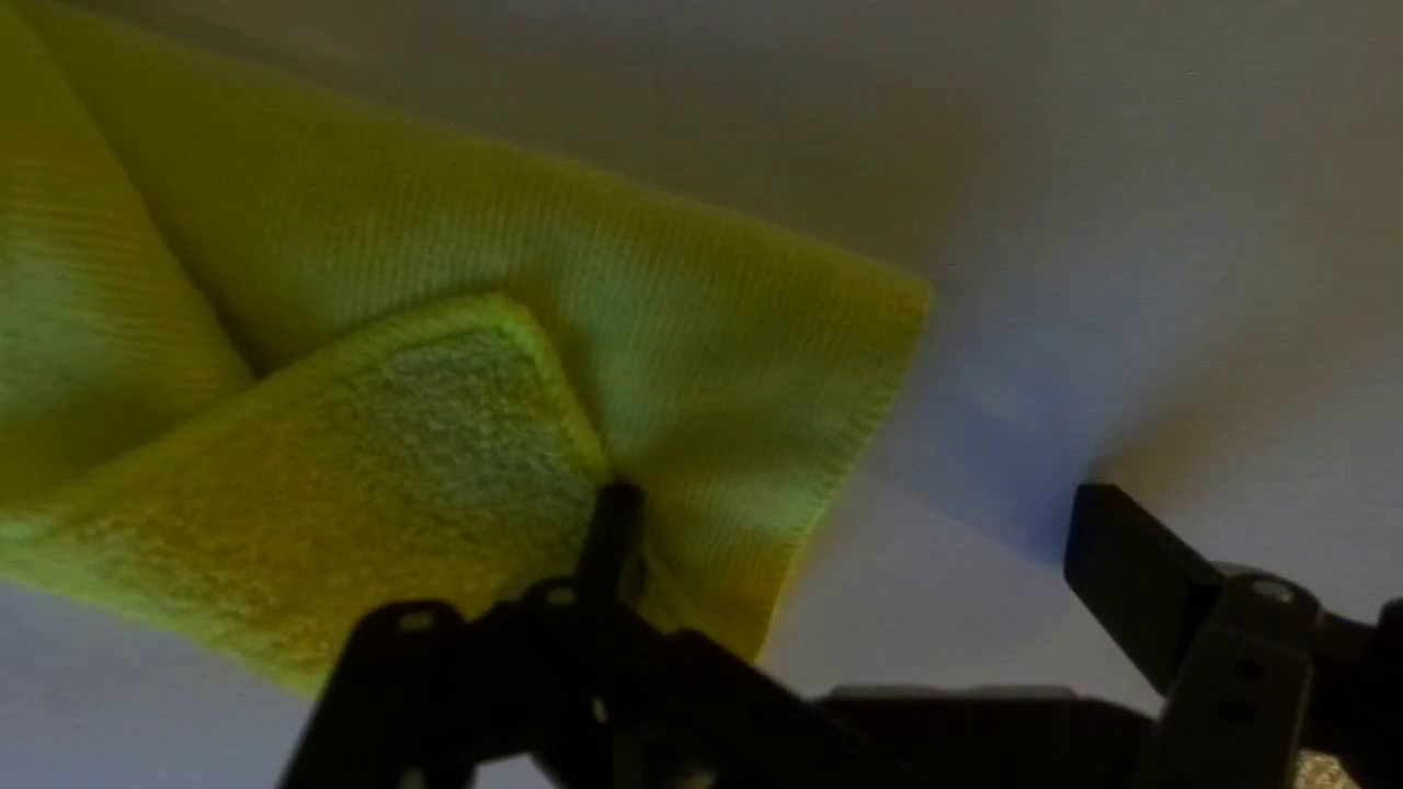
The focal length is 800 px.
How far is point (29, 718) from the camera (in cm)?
18.3
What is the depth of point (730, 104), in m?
0.14
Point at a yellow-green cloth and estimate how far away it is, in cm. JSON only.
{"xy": [681, 296], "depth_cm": 13.5}
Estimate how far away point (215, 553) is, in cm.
14.2
